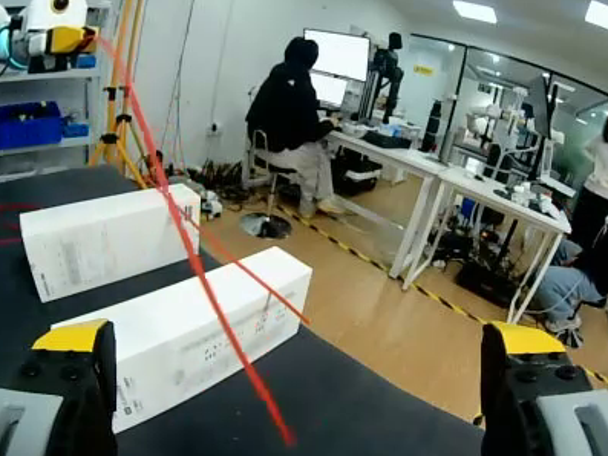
How far off is point (137,60) from whoever took this picture? I need it in m. Reply in plain English.
The range from the camera to point (137,60) is 2.00 m.

Does point (529,49) or point (323,195) sit farther from the camera? Reply in plain English.
Looking at point (529,49) and point (323,195), the one further back is point (529,49).

In this picture, how far from the camera is point (516,28)? I need it in m. Reply in plain English.
Point (516,28) sits 3.26 m from the camera.

Estimate how far from the lens point (342,234) is. I need it in m. Reply in plain English.
Point (342,234) appears at a camera distance of 2.41 m.

Could you check which is nearer to the camera, point (405,369) or point (74,2)? Reply in plain English.
Looking at point (405,369) and point (74,2), what sits nearer the lens is point (74,2).

